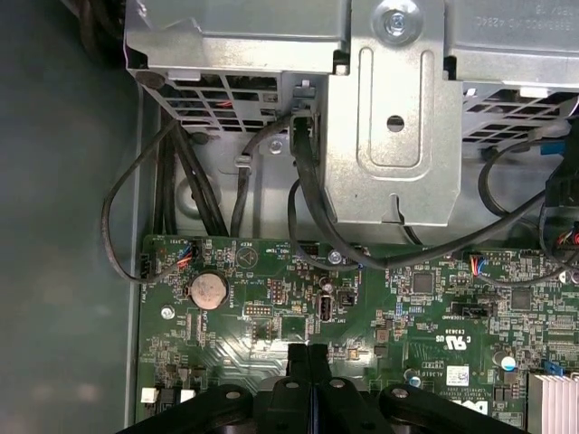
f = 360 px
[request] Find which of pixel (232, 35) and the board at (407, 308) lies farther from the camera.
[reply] The board at (407, 308).
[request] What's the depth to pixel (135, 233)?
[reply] ~19.9 centimetres.
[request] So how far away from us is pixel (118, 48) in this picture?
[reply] ~15.0 centimetres.
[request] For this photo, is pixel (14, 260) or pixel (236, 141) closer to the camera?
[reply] Pixel (14, 260).
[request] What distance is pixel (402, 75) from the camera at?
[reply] ~12.6 centimetres.
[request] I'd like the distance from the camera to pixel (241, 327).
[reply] ~20.5 centimetres.
